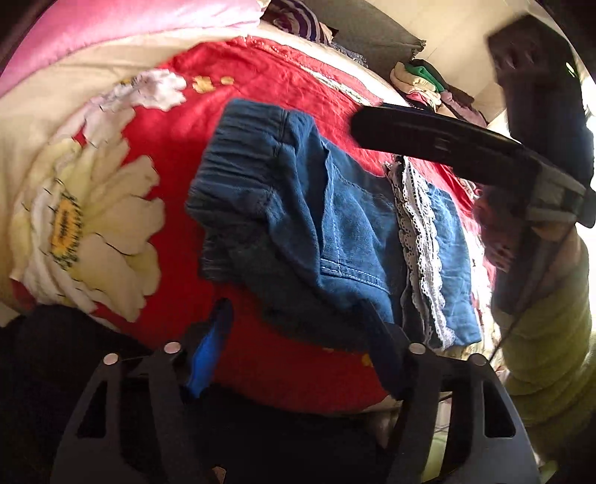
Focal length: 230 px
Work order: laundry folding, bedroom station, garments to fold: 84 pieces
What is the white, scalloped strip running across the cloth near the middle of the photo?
Lace trim
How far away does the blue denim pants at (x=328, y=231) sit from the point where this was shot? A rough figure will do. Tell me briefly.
Approximately 13 cm.
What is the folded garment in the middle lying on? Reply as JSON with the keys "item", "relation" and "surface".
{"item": "folded garment", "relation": "on", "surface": "bed"}
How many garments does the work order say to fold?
84 pieces
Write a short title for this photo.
Handling laundry with a gripper
